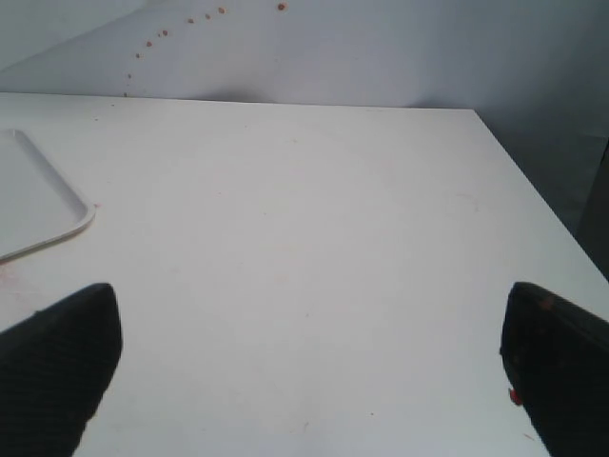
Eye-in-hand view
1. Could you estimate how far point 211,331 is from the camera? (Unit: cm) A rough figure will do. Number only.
34
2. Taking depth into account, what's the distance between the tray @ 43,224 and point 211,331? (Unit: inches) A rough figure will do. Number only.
8
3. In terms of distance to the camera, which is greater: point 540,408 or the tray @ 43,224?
tray @ 43,224
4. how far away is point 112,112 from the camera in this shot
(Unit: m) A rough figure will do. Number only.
0.65
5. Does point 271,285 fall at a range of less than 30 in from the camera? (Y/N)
Y
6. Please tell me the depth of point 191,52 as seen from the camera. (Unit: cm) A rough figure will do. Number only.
67
